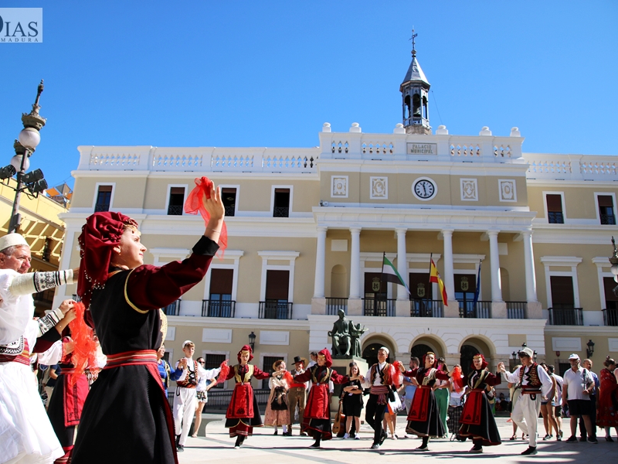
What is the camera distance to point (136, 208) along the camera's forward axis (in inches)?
1123

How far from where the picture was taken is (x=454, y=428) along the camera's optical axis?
1332cm

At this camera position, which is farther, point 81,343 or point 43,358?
point 43,358

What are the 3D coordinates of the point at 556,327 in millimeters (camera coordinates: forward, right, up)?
(25906, 11268, -4342)

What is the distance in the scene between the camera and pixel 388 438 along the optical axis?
12.1 meters

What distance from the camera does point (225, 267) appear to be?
27478 mm

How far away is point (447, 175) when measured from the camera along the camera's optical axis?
27.3 metres

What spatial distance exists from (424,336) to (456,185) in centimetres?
736

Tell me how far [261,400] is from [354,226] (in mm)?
9059

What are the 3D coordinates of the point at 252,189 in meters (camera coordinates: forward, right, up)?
(28.70, -2.83, 2.17)

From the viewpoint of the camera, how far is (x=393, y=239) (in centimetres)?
2759

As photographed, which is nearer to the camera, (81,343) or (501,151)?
(81,343)

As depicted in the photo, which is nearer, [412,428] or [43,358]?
[43,358]

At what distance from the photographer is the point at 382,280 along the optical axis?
79.3ft

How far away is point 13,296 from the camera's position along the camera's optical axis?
3.91 metres

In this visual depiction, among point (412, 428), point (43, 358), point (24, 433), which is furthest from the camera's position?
point (412, 428)

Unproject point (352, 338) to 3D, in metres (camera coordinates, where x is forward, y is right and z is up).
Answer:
(15.41, 1.18, -2.88)

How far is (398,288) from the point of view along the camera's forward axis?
1017 inches

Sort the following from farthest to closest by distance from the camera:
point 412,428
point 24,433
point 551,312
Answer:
point 551,312
point 412,428
point 24,433

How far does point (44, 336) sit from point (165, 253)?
23.2 meters

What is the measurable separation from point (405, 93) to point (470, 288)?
42.3ft

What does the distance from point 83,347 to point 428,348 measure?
23537 mm

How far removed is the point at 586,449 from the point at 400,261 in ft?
53.4
